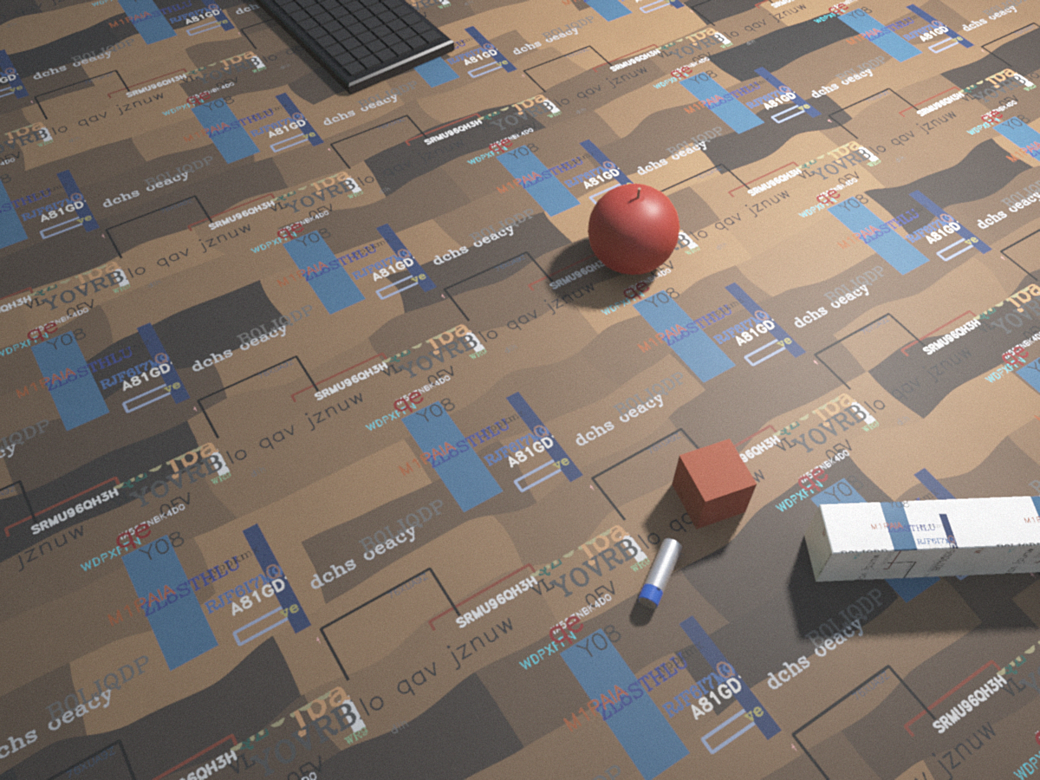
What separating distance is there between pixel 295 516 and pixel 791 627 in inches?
14.20

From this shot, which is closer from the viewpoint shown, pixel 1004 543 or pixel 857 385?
pixel 1004 543

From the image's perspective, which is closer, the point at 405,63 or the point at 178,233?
the point at 178,233

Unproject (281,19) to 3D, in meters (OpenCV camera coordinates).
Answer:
(-0.260, -0.403, 1.059)

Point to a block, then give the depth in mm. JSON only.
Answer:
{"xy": [713, 484], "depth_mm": 686}

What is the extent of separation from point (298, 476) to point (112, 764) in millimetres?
228

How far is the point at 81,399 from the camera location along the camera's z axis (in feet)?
2.536

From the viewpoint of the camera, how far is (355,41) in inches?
40.54

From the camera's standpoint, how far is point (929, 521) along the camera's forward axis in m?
0.665

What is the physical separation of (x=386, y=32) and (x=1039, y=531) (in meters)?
0.786

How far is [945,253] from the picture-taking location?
87.8 cm

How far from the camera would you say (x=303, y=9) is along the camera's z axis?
106.7 cm

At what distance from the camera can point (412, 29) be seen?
104.7 centimetres

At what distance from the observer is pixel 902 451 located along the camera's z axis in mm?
752

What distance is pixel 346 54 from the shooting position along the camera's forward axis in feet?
3.334

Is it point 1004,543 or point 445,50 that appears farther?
point 445,50

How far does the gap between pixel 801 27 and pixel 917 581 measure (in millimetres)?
668

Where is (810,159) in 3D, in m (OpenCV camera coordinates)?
(0.284, -0.225, 0.951)
